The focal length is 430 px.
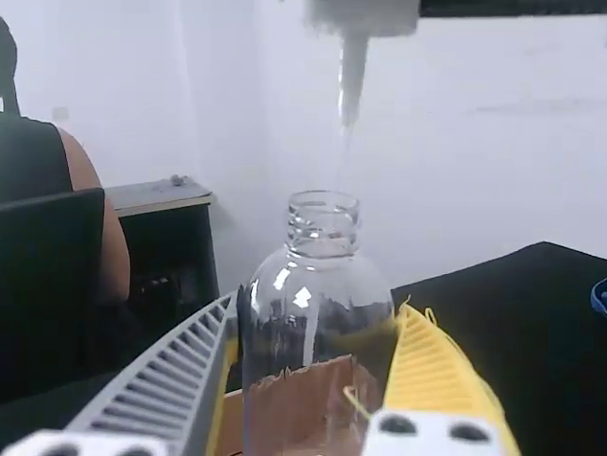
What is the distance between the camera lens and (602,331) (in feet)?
1.534

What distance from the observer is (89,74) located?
4.698 feet

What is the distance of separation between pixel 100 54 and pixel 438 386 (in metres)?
1.627

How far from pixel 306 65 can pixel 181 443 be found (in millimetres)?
1240

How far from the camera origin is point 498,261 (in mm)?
659

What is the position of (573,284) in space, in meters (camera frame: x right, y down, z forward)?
(0.347, 0.072, 0.573)

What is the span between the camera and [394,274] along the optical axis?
3.431ft

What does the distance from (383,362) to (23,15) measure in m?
1.658

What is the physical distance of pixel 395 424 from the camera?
78 millimetres

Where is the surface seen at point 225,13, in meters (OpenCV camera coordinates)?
(-0.257, -0.705, 1.424)

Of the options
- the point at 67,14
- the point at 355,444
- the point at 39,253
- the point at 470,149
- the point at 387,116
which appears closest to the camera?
the point at 355,444

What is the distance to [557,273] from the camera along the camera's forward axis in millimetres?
603

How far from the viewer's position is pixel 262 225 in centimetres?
160.9

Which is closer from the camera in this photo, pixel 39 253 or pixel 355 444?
pixel 355 444

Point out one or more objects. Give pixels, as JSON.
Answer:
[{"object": "clear bottle", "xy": [318, 276]}]

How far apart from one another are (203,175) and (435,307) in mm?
1192

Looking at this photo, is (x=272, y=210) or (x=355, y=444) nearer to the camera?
(x=355, y=444)

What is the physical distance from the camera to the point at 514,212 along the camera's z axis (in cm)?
73.6
